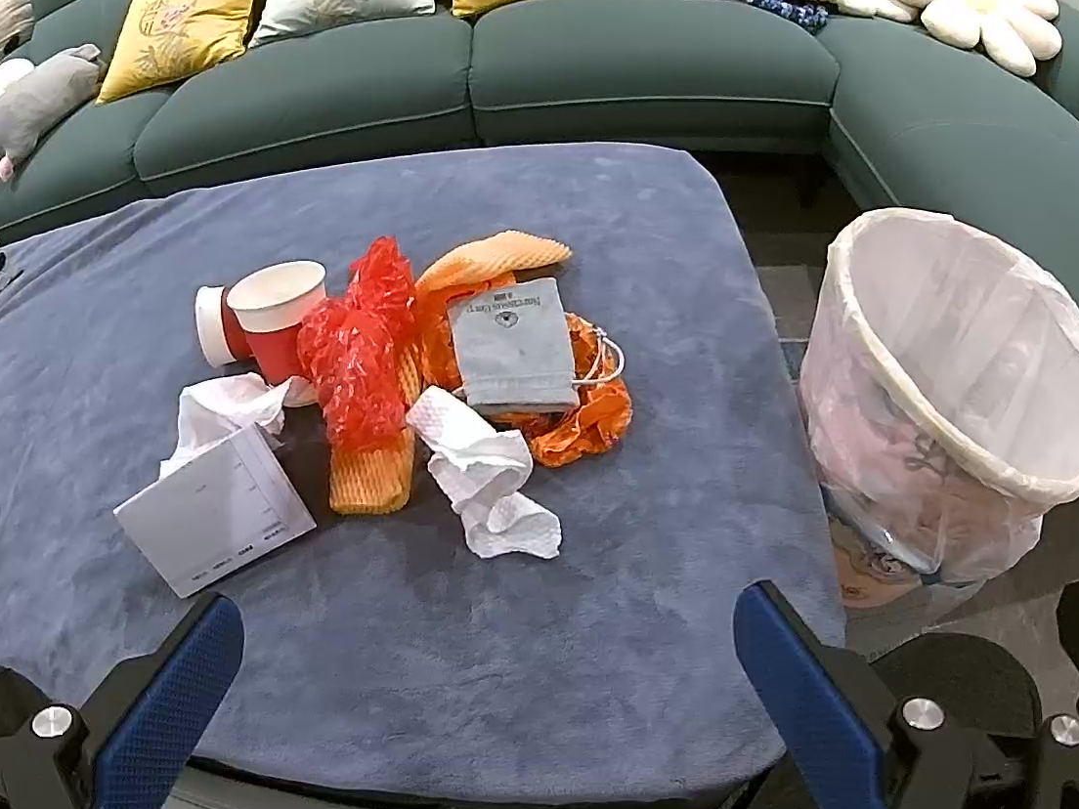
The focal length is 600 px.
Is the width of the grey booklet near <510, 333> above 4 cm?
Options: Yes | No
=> Yes
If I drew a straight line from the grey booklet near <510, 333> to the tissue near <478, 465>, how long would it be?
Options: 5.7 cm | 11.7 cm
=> 11.7 cm
